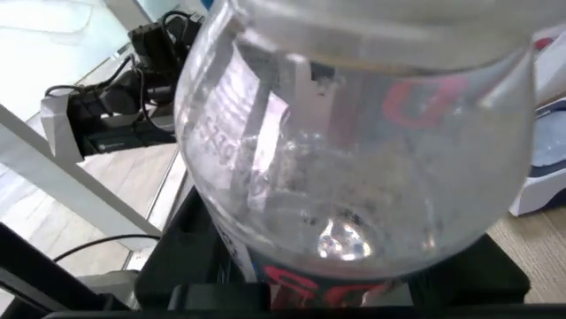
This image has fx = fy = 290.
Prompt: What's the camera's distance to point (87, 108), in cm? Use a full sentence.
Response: The camera is separated from point (87, 108) by 45.7cm.

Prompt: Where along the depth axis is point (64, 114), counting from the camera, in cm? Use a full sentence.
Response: Point (64, 114) is at a depth of 45.0cm.

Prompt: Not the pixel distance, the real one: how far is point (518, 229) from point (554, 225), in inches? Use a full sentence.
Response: Point (518, 229) and point (554, 225) are 1.2in apart.

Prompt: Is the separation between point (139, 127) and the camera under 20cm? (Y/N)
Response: N

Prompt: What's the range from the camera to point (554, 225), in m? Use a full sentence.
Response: Along the camera's viewing axis, point (554, 225) is 0.306m out.

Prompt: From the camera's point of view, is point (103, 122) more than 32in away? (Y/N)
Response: N

